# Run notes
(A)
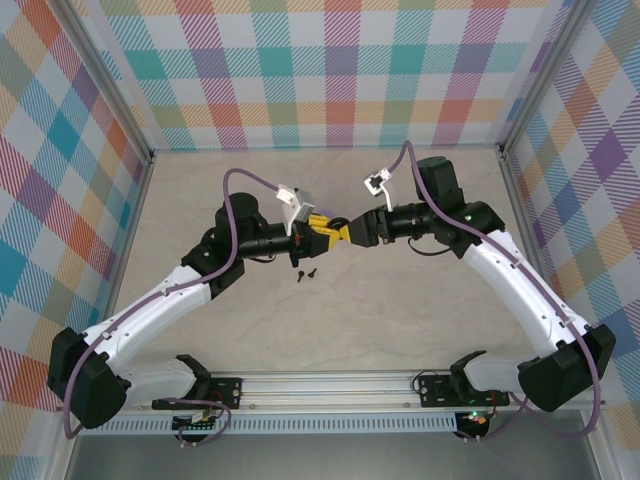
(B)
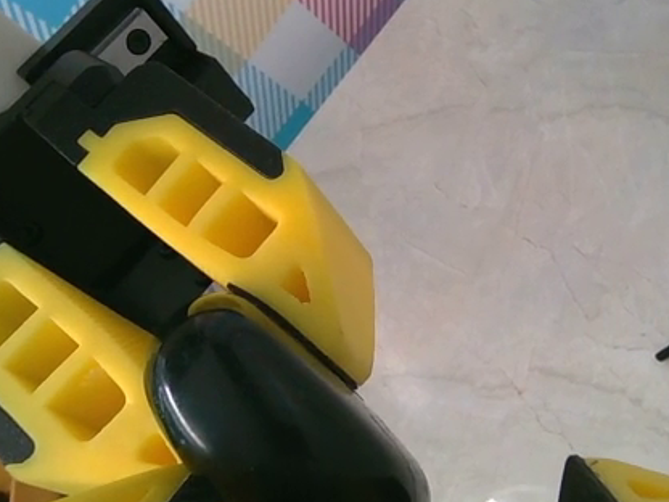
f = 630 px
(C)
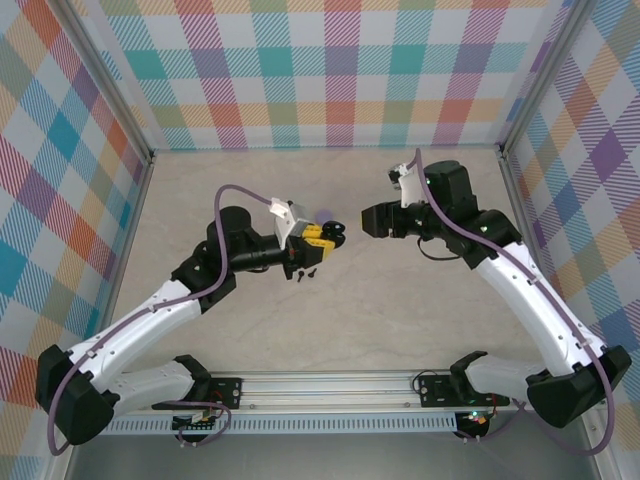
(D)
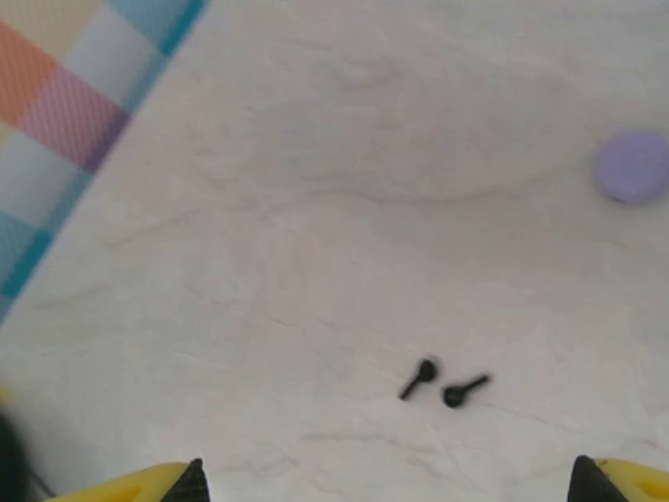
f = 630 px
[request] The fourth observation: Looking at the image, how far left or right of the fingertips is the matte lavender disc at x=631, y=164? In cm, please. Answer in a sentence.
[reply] The side-to-side move that centers the gripper on the matte lavender disc at x=631, y=164 is 16.3 cm right.
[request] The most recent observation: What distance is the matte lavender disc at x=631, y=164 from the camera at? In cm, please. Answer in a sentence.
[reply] The distance between the lens and the matte lavender disc at x=631, y=164 is 41.2 cm.
